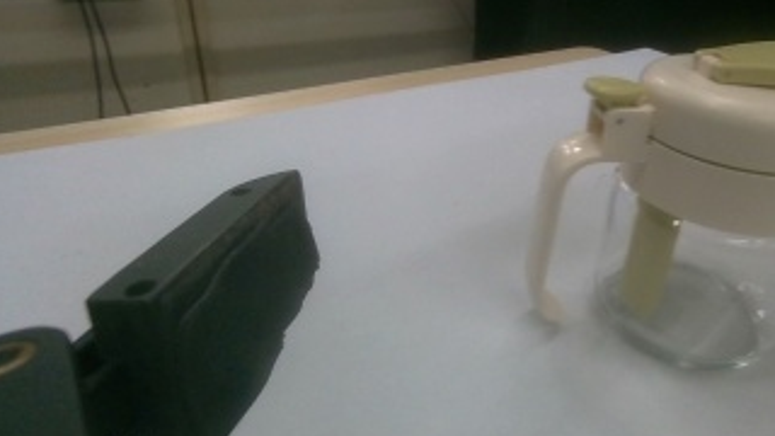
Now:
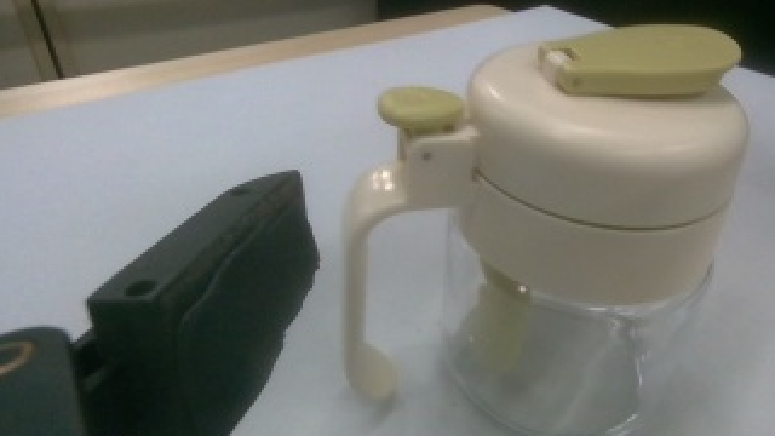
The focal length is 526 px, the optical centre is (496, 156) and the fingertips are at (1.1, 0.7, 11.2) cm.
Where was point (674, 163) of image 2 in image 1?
out of view
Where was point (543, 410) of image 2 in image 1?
[683, 338]
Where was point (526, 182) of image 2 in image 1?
[691, 140]
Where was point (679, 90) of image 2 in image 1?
out of view
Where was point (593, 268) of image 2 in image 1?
[737, 203]
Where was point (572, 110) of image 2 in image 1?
[724, 91]
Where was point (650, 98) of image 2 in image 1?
out of view
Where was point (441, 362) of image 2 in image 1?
[593, 306]
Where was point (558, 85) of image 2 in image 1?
[711, 78]
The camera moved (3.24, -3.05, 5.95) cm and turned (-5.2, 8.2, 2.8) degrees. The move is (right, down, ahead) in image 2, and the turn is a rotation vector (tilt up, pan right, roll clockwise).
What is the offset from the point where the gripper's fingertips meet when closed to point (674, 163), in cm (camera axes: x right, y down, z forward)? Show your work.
Match in image 1: out of view, so can't triangulate
Estimated depth ≈ 11.8 cm
Right of the camera = (x - centre x) × depth / focal length = (674 - 496) × 11.8 / 526 = 4.0 cm
Down from the camera = (y - centre y) × depth / focal length = (163 - 156) × 11.8 / 526 = 0.2 cm
From the fingertips = (right, down, depth) - fingertips = (4.0, 0.2, 11.8) - (1.1, 0.7, 11.2) = (2.9, -0.5, 0.6) cm
Between the fingers? maybe
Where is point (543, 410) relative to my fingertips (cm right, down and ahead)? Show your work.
Match in image 1: (683, 338)
Lens distortion: small
Without the rotation = (683, 338) rotated by (5.2, -8.2, -2.8) degrees = (605, 273)
Shift in y = 273 - 410 = -137 px
Pixels from centre = 273 - 156 = 117 px
Depth = (focal length × move down - pixels from centre × move ahead) / shift = (526 × (-3.05) - 117 × 5.95) / (-137) = (-1604.3 - 696.15) / (-137) = -2300.45 / (-137) = 16.8 cm
Right of the camera = (x - centre x) × depth / focal length = (543 - 496) × 16.8 / 526 = 1.5 cm
Down from the camera = (y - centre y) × depth / focal length = (410 - 156) × 16.8 / 526 = 8.1 cm
From the fingertips = (right, down, depth) - fingertips = (1.5, 8.1, 16.8) - (1.1, 0.7, 11.2) = (0.4, 7.4, 5.6) cm
Between the fingers? no
